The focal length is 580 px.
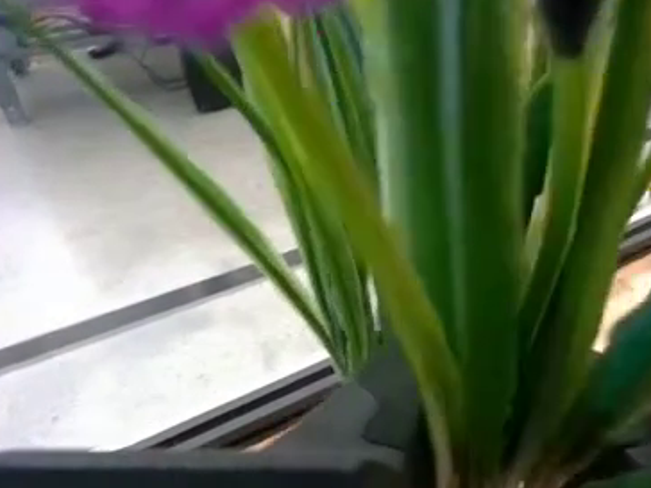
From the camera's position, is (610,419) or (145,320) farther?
(145,320)

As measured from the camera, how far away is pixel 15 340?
1659 millimetres

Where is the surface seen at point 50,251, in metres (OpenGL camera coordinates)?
(-0.836, -0.020, -1.952)

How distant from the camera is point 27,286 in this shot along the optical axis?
1826mm

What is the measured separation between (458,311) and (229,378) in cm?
143.8

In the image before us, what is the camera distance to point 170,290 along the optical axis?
1.733 meters

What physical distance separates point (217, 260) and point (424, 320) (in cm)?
177.3

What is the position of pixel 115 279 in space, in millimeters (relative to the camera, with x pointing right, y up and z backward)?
(-596, -102, -1800)

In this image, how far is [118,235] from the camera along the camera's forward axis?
6.475 feet

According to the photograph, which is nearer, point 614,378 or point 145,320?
point 614,378

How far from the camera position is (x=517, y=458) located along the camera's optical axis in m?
0.072

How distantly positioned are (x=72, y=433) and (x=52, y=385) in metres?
0.177

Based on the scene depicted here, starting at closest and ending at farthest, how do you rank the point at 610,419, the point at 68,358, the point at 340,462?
1. the point at 340,462
2. the point at 610,419
3. the point at 68,358

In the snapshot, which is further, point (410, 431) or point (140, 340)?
point (140, 340)

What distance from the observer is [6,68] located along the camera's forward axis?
2.623 m

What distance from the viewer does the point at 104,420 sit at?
1.405 m

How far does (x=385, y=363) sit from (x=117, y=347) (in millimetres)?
1614

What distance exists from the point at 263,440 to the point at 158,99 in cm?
257.8

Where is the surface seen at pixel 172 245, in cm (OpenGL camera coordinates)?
(-46.0, -0.4, -188.7)

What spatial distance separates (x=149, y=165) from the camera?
228.5 centimetres

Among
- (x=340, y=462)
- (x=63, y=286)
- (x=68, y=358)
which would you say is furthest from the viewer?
(x=63, y=286)

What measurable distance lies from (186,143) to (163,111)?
0.320 meters

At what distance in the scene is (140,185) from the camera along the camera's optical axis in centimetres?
219.1
